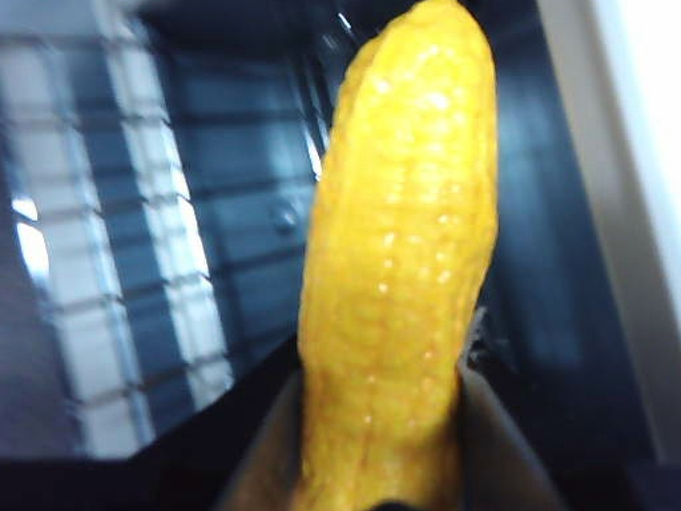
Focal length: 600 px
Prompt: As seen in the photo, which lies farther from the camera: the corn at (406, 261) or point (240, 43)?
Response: It would be point (240, 43).

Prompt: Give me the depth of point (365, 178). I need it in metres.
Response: Estimated at 0.099 m.

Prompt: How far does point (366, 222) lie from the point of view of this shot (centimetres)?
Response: About 9.9 cm from the camera.

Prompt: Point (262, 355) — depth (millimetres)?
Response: About 233 mm.

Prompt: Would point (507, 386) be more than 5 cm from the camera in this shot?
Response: yes

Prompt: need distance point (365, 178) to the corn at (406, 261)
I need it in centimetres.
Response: My estimate is 1.5 cm.

